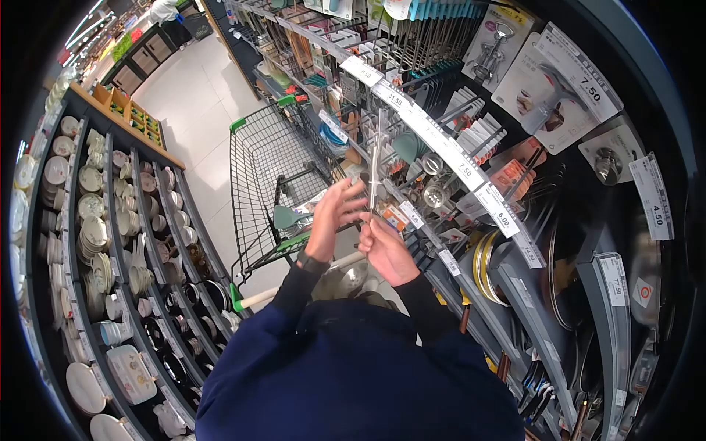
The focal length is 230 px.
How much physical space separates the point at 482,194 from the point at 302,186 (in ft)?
3.356

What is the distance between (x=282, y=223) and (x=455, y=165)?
937 millimetres

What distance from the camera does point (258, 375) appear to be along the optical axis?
0.730 feet

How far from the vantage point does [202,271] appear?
148.0 centimetres

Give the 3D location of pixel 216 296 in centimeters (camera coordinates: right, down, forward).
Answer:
(-99.5, 47.1, 131.1)

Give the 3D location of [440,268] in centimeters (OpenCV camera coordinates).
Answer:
(39.1, 18.6, 102.6)

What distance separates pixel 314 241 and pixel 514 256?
0.452m

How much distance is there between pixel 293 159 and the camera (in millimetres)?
1222

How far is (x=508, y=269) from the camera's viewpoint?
438mm

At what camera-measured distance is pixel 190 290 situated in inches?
43.39

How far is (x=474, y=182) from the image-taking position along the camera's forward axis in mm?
350

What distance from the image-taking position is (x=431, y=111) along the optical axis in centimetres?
52.9

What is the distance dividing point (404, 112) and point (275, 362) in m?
0.464

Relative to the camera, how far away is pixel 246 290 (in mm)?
1657

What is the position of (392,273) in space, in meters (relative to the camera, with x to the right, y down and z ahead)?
(0.060, 0.078, 0.395)

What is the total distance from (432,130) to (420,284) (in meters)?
0.276

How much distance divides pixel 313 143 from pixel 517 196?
1.145 metres

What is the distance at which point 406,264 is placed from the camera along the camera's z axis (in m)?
0.375
